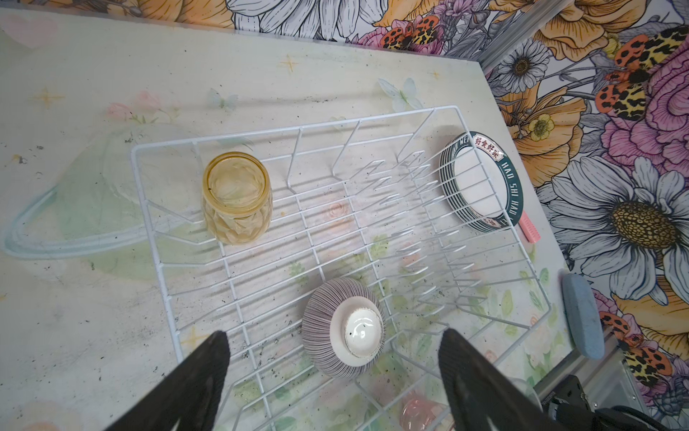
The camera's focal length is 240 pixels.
Camera-to-dish rack @ 279,253 range, in mm? Answer in JSON.
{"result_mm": 342}
What depth does the camera see the upturned bowl @ 350,328 at, in mm? Answer in JSON.
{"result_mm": 268}
Measured only along the gripper's pointing direction, how far away from the fingertips is the yellow tumbler @ 237,198, in mm? Answer in JSON.
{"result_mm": 150}
What is the lateral distance, with direction, from the gripper tips to the yellow tumbler @ 237,198, in mm? Answer in JSON. Count right as positive.
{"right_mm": -91}
Is the dish rack @ 279,253 right of the gripper or left of it? Answer in JSON.
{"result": "left"}
